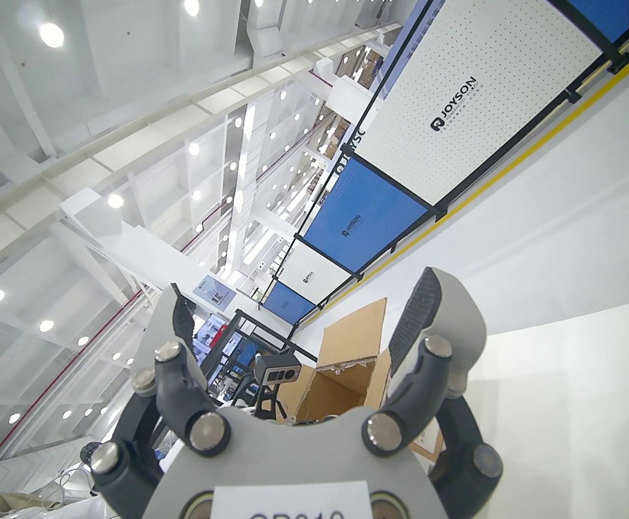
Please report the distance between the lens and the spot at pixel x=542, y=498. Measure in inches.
Looks like 9.1in.

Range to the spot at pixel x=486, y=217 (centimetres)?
159.4cm.

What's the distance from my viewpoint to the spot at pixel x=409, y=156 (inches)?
The spot at pixel x=409, y=156 sits about 82.0in away.

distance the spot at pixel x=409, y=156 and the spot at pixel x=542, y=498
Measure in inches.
The distance is about 90.4in.

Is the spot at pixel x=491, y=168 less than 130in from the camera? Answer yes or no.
yes

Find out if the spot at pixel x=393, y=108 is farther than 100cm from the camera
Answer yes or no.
yes

